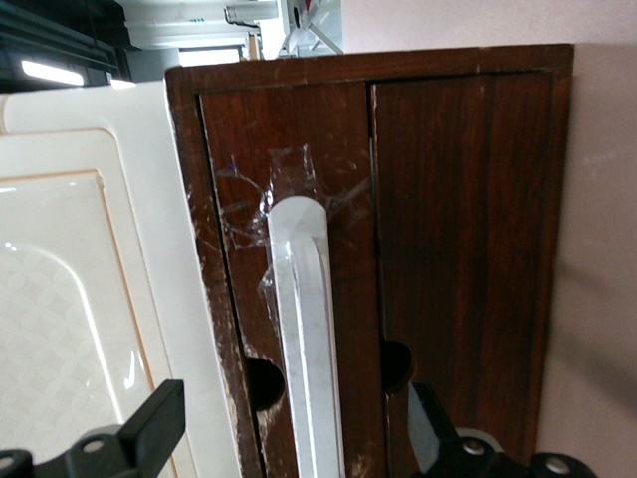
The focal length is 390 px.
<question>How far am I from the white handle, measured at the fingertips (centimetres)?</question>
<answer>7.2 cm</answer>
